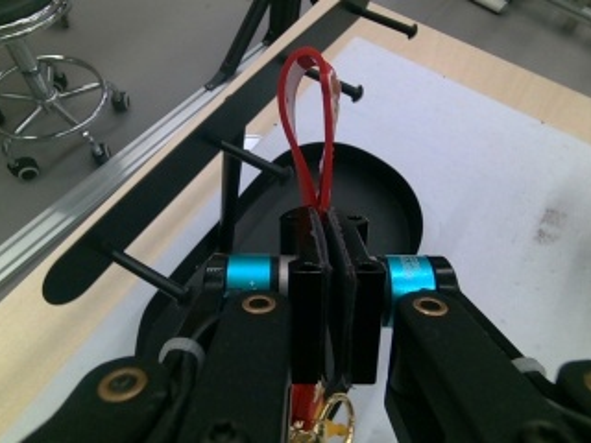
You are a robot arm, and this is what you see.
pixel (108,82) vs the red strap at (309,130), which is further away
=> pixel (108,82)
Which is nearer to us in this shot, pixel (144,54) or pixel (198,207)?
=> pixel (198,207)
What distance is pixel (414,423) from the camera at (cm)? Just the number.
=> 7.1
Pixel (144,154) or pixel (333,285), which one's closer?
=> pixel (333,285)
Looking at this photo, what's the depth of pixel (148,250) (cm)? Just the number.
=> 35.9
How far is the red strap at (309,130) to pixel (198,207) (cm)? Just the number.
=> 14.6
